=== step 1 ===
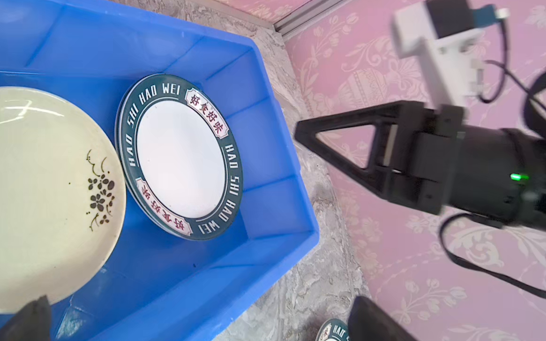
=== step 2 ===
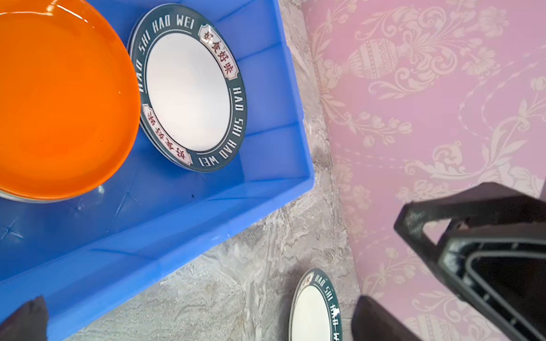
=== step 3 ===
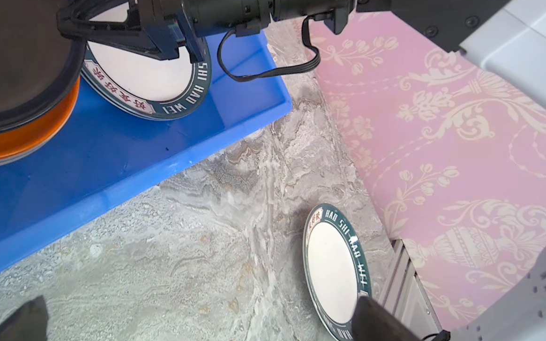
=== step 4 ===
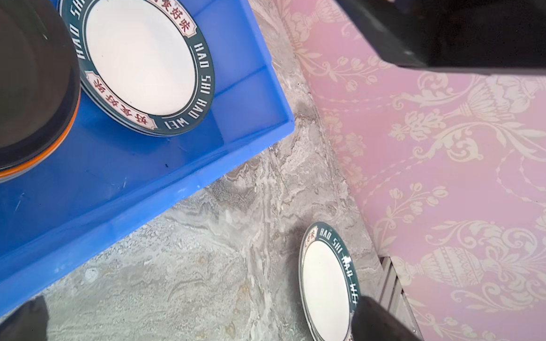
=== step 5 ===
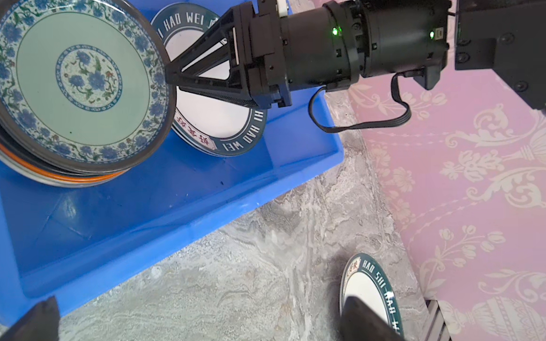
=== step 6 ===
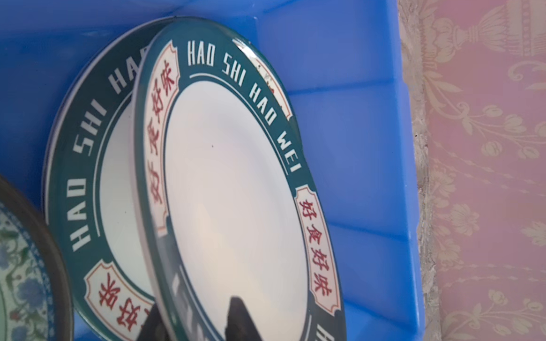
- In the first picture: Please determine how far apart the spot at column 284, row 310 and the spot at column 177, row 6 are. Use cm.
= 44.0
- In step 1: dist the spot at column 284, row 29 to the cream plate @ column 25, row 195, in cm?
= 69.7
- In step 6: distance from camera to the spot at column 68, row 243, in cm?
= 12.6
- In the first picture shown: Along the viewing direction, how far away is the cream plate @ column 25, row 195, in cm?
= 20.2
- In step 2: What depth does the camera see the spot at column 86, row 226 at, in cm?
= 23.9
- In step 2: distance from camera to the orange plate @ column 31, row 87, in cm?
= 18.3
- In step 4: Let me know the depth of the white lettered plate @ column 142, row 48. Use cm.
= 30.1
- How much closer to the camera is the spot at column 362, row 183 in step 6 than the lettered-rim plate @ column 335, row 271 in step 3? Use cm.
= 28.9
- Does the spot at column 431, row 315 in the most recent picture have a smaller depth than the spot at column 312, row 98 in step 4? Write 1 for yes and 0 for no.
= 1
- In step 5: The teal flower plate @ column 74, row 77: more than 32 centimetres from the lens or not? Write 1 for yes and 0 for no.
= 0
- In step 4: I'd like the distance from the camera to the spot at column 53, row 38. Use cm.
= 19.8
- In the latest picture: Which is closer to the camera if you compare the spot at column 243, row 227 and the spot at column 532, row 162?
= spot at column 243, row 227
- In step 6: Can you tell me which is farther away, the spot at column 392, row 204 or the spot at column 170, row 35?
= spot at column 392, row 204
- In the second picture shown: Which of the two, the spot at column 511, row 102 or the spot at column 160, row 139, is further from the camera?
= spot at column 511, row 102
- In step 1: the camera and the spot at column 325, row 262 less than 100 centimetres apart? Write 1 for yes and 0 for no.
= 1
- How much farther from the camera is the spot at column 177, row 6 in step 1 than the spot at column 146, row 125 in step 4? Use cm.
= 16.8
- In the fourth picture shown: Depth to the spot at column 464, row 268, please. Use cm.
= 75.2
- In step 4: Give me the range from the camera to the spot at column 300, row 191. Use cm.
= 54.7
